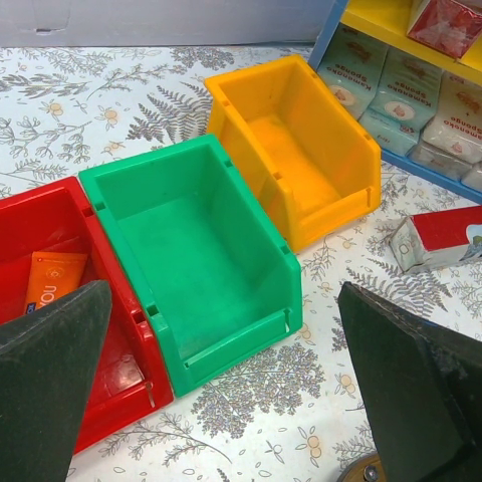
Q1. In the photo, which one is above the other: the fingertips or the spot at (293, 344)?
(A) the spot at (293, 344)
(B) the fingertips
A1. (B)

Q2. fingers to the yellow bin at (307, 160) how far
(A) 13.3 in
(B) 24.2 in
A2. (A)

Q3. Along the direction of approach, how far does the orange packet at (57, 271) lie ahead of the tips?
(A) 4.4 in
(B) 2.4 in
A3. (A)

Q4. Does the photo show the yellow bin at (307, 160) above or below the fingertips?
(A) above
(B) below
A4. (A)

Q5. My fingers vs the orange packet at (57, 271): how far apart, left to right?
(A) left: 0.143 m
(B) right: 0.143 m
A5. (A)

